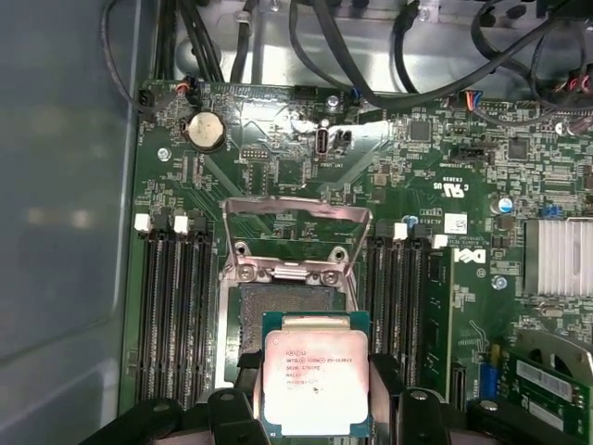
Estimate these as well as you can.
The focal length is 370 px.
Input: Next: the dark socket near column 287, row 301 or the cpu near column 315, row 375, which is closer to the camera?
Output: the cpu
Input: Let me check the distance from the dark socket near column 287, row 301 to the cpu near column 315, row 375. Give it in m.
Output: 0.062 m
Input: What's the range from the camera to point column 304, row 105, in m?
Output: 0.214 m
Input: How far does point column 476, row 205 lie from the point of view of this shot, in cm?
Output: 21.2 cm
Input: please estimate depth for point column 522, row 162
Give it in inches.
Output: 8.4 in
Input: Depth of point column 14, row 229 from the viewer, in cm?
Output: 12.4 cm
